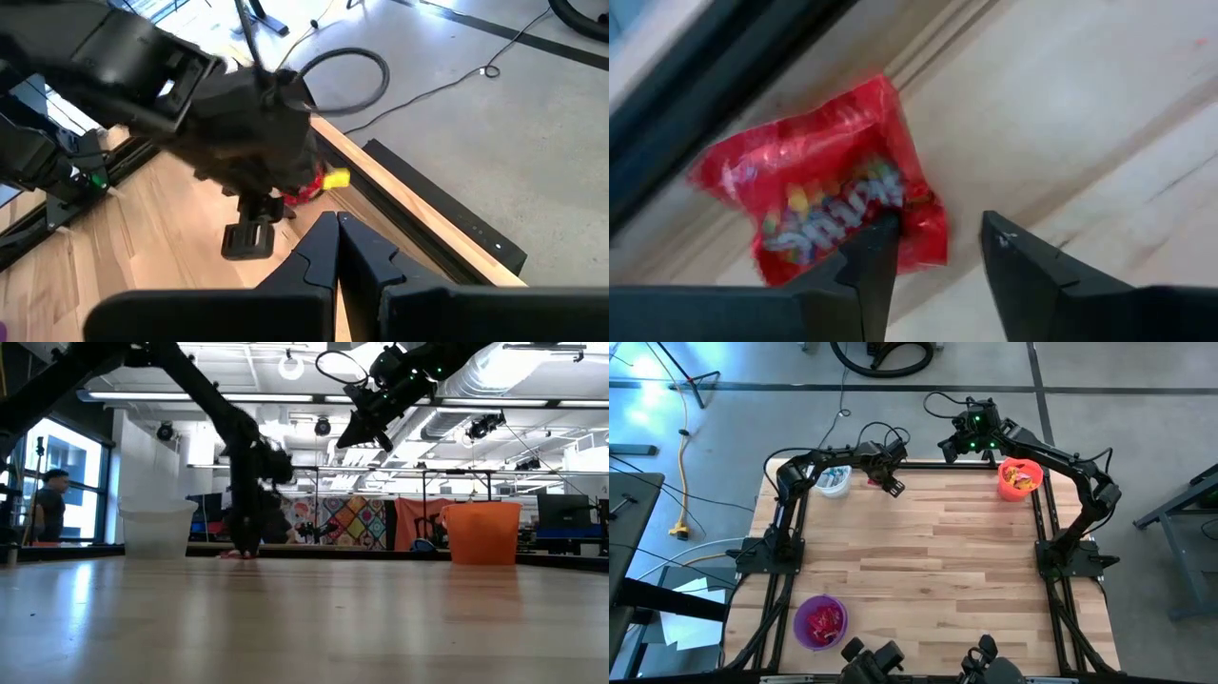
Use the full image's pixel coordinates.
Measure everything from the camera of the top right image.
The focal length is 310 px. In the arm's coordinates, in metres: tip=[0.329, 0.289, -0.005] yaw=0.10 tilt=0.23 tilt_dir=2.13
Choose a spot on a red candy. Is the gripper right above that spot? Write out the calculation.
Red candy: at (823, 194)
Going straight down, the gripper lands at: (943, 227)
Gap right in the image ~ -0.038 m
Gap up in the image ~ 0.015 m
Image right, in the arm's axes = (cos(yaw), sin(yaw)) = (cos(0.10), sin(0.10)) = (0.995, 0.100)
Image up, in the arm's axes = (-sin(yaw), cos(yaw)) = (-0.100, 0.995)
Move = gap right * image right + gap up * image up = -0.038 * (0.995, 0.100) + 0.015 * (-0.100, 0.995) = (-0.039, 0.011) m
Goal = tip + move = (0.329, 0.289) + (-0.039, 0.011) = (0.290, 0.300) m
Distance to move = sqrt((-0.039)**2 + 0.011**2) = 0.041 m
Lined up (within 0.02 m)? 0.041 >= 0.02, so no
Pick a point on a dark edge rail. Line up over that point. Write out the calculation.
Dark edge rail: at (715, 90)
Going straight down, the gripper lands at: (943, 227)
Gap right in the image ~ -0.073 m
Gap up in the image ~ 0.047 m
Image right, in the arm's axes = (cos(yaw), sin(yaw)) = (cos(0.10), sin(0.10)) = (0.995, 0.100)
Image up, in the arm's axes = (-sin(yaw), cos(yaw)) = (-0.100, 0.995)
Move = gap right * image right + gap up * image up = -0.073 * (0.995, 0.100) + 0.047 * (-0.100, 0.995) = (-0.077, 0.039) m
Goal = tip + move = (0.329, 0.289) + (-0.077, 0.039) = (0.252, 0.328) m
Distance to move = sqrt((-0.077)**2 + 0.039**2) = 0.086 m
Lined up before moving (within 0.02 m)? 0.086 >= 0.02, so no
